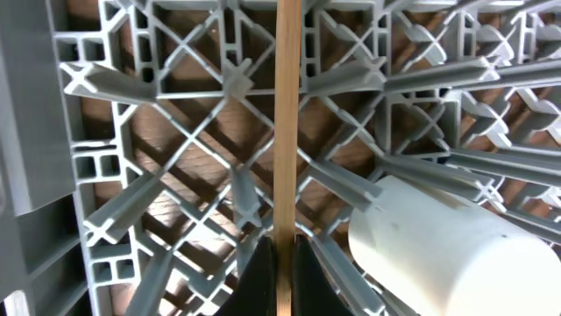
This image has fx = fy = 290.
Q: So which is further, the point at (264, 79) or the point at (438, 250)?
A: Farther: the point at (264, 79)
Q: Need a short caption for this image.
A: A thin wooden stick held over a grey plastic rack.
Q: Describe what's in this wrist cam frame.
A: Close-up of a grey plastic lattice rack or basket with a light wooden stick running down the middle, dark gripper tips at the bottom and a white rounded object at the lower right.
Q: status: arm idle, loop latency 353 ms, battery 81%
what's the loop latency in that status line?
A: Loop latency is 353 ms.
